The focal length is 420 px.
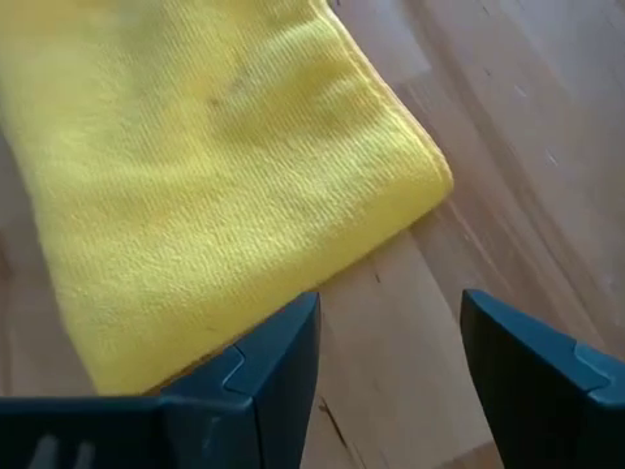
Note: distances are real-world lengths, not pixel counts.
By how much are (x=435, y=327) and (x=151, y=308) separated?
0.106 meters

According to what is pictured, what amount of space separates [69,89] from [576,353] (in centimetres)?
22.0

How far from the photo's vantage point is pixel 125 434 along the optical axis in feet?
0.121

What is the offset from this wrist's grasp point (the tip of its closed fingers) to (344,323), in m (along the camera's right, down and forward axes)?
(-0.008, 0.015, 0.052)

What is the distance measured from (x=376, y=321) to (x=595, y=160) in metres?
0.108

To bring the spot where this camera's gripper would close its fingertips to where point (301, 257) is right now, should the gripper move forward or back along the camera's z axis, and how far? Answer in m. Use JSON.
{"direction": "forward", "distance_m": 0.055}

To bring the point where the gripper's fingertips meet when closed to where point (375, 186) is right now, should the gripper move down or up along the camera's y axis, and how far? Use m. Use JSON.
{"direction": "up", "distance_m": 0.037}

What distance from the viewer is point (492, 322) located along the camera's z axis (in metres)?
0.082

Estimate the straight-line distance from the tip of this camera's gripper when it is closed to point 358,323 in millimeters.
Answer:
53

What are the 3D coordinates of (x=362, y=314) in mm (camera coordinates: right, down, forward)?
(19, 30, 159)

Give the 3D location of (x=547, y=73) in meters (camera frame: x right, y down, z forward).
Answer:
(0.101, -0.069, 0.172)

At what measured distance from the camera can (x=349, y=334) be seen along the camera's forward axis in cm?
15.8

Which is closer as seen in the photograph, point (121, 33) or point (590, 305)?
point (590, 305)

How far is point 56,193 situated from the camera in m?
0.182

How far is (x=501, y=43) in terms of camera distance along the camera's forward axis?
0.589 feet

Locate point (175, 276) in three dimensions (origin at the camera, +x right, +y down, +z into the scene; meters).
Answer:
(-0.052, 0.016, 0.165)

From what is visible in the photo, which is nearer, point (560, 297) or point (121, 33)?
point (560, 297)

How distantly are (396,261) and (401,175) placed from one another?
0.033 meters

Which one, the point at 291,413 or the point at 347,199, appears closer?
the point at 291,413

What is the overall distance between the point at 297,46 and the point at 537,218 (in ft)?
0.403

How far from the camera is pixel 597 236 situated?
0.150 meters

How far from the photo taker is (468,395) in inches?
5.68

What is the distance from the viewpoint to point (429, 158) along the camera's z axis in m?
0.161

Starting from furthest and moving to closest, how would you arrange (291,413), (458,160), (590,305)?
(458,160) → (590,305) → (291,413)

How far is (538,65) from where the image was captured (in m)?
0.173

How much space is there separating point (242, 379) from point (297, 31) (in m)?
0.165

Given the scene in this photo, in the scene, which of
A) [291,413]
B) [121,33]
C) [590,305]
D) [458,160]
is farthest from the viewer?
[121,33]
